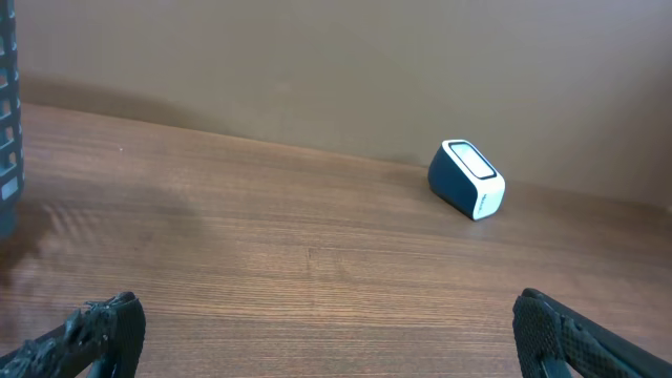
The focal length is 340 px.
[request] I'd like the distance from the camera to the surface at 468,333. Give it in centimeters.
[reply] 33.6 centimeters
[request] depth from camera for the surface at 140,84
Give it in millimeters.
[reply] 537 millimeters
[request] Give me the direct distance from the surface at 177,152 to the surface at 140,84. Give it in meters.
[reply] 0.142 meters
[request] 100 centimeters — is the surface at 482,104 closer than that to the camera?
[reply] yes
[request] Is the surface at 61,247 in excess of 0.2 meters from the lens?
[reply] yes
